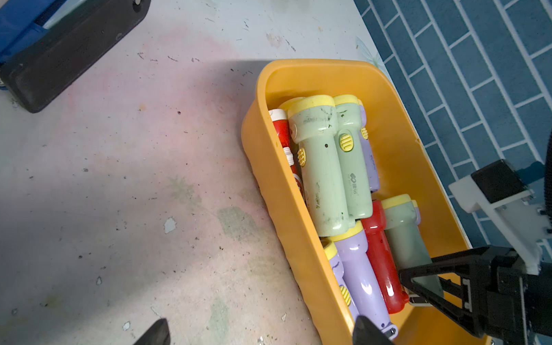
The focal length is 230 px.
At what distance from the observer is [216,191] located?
0.221 m

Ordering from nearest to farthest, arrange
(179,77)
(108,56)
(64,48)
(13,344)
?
(13,344)
(64,48)
(108,56)
(179,77)

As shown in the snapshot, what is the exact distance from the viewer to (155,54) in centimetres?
23.2

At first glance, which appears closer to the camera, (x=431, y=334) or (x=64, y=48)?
(x=64, y=48)

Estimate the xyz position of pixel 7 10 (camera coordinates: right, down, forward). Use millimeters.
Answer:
(-185, -104, 153)

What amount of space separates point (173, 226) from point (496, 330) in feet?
0.956

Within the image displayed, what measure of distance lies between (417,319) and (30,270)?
16.64 inches

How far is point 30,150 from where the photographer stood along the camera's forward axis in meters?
0.153

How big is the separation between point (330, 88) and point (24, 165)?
307 mm

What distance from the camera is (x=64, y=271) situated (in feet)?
0.465

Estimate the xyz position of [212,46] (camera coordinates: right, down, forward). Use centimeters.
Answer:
(-7.7, -13.8, 27.7)

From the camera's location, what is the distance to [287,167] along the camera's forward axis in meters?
0.185

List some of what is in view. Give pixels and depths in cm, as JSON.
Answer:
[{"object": "pale green flashlight", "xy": [406, 239], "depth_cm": 28.3}, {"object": "blue-and-black stapler", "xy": [55, 38], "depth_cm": 15.6}, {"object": "box wall", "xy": [295, 219], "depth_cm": 18.8}]

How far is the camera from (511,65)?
45.4 cm

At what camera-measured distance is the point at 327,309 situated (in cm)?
18.9

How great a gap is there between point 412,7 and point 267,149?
54.5cm

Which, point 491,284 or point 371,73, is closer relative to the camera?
point 491,284

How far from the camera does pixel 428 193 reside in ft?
1.093
